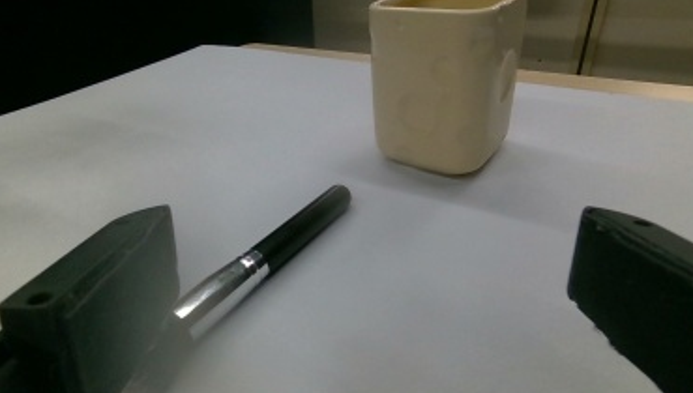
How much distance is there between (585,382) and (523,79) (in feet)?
1.292

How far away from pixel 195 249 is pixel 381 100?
0.153 meters

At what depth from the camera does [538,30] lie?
1.326m

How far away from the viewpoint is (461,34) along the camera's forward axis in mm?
222

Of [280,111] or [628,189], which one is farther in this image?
[280,111]

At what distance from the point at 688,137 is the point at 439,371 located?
0.270 m

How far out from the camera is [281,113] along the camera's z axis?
1.312 feet

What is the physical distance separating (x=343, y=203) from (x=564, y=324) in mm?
131

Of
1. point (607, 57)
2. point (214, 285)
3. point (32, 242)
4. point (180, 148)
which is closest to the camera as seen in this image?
point (214, 285)

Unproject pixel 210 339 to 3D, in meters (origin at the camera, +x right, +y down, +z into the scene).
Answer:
(-0.063, 0.067, 0.187)

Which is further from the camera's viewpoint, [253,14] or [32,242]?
[253,14]

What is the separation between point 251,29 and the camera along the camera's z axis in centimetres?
118.1

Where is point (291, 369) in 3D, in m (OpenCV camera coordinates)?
(-0.024, 0.073, 0.172)

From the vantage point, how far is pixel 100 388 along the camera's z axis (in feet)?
0.201

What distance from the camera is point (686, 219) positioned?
0.742ft

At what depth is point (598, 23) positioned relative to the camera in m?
1.232

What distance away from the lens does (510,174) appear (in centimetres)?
27.6

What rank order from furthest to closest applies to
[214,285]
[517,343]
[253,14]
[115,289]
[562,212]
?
1. [253,14]
2. [562,212]
3. [214,285]
4. [517,343]
5. [115,289]

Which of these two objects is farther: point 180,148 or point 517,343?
point 180,148

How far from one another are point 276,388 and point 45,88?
0.889m

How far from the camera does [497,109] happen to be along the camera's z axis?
0.264 metres

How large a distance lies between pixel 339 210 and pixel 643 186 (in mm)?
188

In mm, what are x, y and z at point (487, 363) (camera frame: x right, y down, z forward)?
(57, 68, 167)
